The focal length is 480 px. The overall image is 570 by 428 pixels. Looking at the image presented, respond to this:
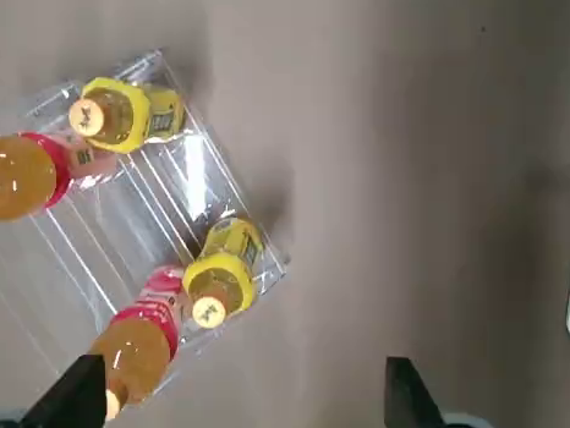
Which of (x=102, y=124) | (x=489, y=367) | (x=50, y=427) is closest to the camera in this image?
(x=50, y=427)

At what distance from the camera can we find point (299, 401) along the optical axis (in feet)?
2.198

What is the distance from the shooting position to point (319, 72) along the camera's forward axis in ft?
1.861

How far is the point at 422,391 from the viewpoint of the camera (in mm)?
117

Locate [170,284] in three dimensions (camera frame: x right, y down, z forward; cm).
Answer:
(-11.9, 7.3, 49.3)

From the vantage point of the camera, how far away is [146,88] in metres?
0.477

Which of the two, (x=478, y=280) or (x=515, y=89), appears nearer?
(x=515, y=89)

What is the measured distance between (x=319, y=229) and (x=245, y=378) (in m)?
0.239

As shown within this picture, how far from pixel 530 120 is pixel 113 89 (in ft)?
1.562

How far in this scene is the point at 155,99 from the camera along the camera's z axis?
462 millimetres

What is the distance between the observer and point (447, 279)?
0.624m

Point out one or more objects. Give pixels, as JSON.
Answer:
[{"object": "clear shelf", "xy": [124, 240]}]

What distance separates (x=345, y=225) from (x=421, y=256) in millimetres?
107

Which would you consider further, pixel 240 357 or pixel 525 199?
pixel 240 357

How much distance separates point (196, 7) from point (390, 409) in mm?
532

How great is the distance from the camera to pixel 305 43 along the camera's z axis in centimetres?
56.0

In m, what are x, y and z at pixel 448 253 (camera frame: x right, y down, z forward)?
(0.210, 0.051, 0.616)

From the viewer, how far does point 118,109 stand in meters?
0.387
